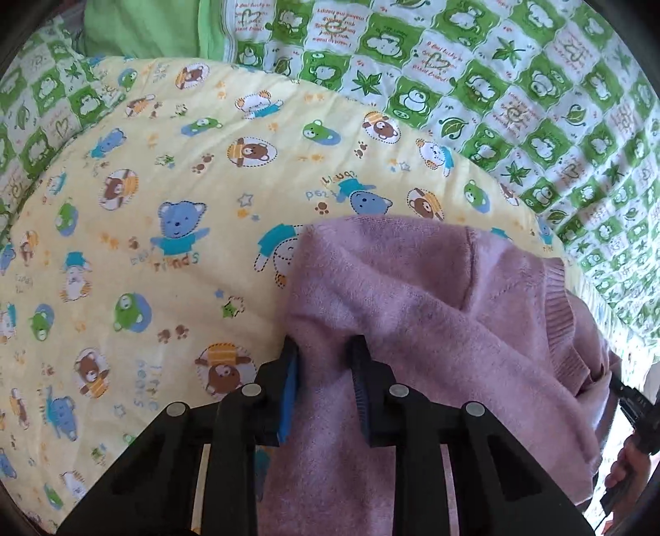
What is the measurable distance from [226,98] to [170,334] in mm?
182

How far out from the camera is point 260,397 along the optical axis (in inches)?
2.83

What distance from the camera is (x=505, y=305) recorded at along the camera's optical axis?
0.139 m

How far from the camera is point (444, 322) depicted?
0.113 meters

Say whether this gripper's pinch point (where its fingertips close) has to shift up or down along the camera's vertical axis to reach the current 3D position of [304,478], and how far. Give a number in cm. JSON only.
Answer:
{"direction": "down", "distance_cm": 5.4}

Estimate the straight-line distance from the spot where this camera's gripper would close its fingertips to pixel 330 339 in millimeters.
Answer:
23

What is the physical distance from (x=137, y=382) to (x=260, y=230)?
11.7 centimetres

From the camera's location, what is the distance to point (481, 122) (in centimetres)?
16.3

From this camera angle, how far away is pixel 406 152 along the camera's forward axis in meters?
0.179

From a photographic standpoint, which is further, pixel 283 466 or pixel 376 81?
pixel 376 81

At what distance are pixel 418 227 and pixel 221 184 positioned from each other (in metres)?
0.120

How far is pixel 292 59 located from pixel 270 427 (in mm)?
259

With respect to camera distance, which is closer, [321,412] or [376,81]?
[321,412]

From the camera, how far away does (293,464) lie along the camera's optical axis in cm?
9.2

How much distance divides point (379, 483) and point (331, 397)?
0.174ft

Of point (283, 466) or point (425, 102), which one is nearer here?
point (283, 466)

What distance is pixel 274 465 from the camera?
9.5 centimetres

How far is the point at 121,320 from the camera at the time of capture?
4.54 inches

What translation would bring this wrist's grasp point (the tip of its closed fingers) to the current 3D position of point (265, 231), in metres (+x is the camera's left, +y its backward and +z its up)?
(0.033, -0.008, 0.061)

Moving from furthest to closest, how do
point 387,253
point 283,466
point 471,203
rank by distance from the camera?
point 471,203 > point 387,253 > point 283,466

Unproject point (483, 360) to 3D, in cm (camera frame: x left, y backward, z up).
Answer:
(-8.5, -11.2, -4.4)

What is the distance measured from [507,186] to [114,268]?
34.1cm

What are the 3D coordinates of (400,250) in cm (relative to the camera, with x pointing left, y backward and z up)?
(-4.0, -13.0, 1.5)

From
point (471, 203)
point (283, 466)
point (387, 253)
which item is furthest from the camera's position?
point (471, 203)

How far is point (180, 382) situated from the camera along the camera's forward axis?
11.6 centimetres

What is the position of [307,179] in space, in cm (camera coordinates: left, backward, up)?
(1.1, -15.4, 6.3)

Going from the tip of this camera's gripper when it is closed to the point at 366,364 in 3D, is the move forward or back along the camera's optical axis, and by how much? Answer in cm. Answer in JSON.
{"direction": "back", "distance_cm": 4.0}
